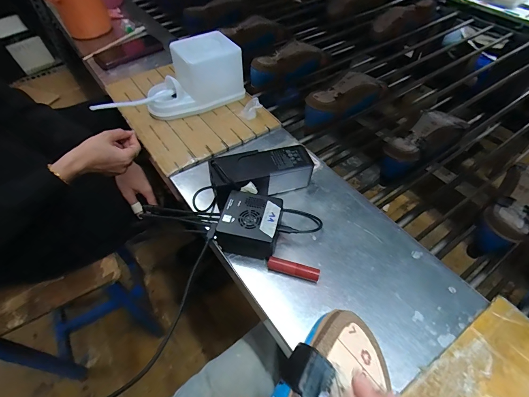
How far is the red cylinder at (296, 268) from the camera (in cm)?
38.8
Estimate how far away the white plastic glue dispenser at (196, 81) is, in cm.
58.2
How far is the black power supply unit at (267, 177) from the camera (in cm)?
46.4
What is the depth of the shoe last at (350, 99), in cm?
66.7
